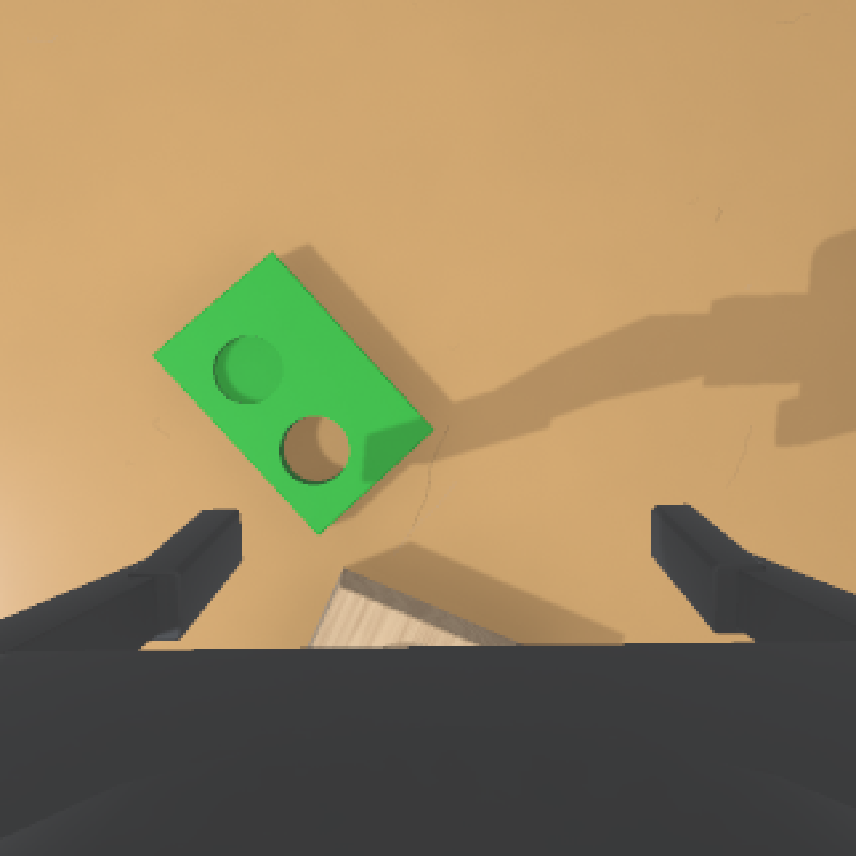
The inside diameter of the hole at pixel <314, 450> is 0.019 metres.
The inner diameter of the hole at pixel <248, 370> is 0.019 metres.
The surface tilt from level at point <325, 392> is 0 deg.
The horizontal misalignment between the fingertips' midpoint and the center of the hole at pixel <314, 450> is 0.036 metres.
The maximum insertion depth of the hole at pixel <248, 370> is 0.003 metres.
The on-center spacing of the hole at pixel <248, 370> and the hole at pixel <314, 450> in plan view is 0.028 metres.
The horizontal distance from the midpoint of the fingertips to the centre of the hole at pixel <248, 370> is 0.063 metres.
